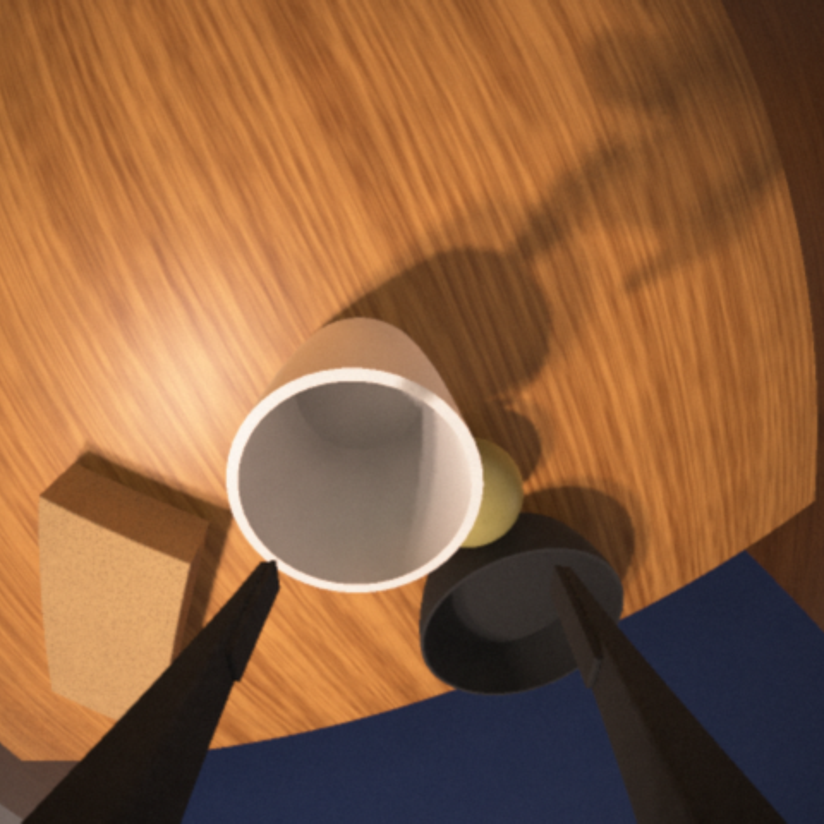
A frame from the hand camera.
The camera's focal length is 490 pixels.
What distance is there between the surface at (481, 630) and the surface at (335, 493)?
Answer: Roughly 0.20 meters.
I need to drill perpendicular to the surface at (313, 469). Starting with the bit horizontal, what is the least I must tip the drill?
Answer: Roughly 3°.
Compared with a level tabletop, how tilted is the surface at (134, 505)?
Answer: Roughly 90°.
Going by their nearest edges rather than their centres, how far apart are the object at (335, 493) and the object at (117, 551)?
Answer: Roughly 0.10 meters.
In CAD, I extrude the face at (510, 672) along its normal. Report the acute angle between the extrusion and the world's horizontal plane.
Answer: Roughly 7°.
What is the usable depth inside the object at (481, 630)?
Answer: Roughly 0.05 meters.
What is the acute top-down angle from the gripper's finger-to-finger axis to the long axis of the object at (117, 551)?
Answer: Roughly 66°.
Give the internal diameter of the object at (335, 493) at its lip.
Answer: Roughly 0.09 meters.
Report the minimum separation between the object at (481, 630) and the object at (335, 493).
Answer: Roughly 0.07 meters.
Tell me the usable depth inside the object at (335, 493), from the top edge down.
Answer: Roughly 0.12 meters.
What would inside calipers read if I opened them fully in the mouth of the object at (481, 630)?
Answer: Roughly 0.14 meters.
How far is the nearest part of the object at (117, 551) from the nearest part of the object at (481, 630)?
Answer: Roughly 0.15 meters.
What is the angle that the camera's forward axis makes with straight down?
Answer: Roughly 21°.
